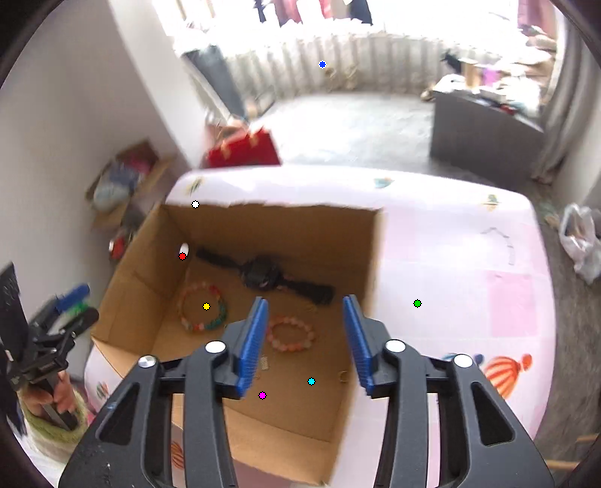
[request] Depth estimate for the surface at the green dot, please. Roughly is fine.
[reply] 0.26 m.
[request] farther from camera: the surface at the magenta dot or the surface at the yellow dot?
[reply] The surface at the yellow dot.
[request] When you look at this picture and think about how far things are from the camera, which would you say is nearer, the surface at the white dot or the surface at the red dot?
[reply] The surface at the white dot.
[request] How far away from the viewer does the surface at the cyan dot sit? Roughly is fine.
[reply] 0.23 m.
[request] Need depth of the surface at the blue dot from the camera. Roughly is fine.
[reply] 1.54 m.
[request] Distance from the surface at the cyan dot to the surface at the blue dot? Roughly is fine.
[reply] 2.14 m.
